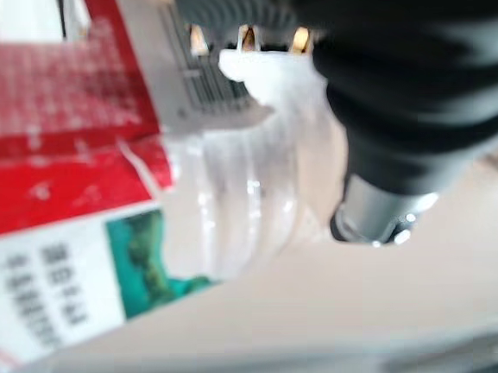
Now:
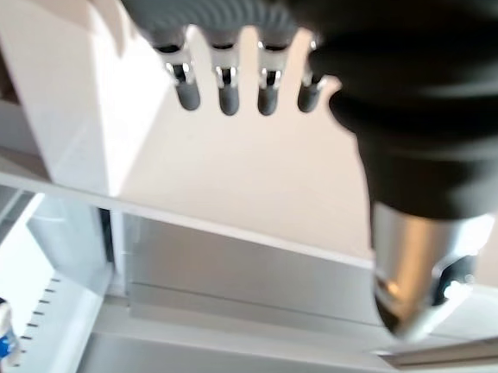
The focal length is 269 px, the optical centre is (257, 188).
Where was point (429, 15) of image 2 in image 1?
on the gripper
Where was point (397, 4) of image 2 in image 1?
on the gripper
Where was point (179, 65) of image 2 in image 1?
moved
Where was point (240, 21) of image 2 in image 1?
on the gripper
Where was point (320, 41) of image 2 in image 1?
on the gripper
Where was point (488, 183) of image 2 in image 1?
on the gripper
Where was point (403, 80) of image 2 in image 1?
on the gripper
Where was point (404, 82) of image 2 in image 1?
on the gripper
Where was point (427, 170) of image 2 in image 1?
on the gripper
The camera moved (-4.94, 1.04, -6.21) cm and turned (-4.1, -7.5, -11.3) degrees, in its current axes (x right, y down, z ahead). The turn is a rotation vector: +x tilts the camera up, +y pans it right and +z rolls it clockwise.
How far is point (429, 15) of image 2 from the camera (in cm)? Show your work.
Same point in image 1: it moves with the camera, so can't triangulate
Estimated depth ≈ 4.7 cm
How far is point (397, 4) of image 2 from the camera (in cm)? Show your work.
Same point in image 1: it moves with the camera, so can't triangulate
Estimated depth ≈ 4.9 cm
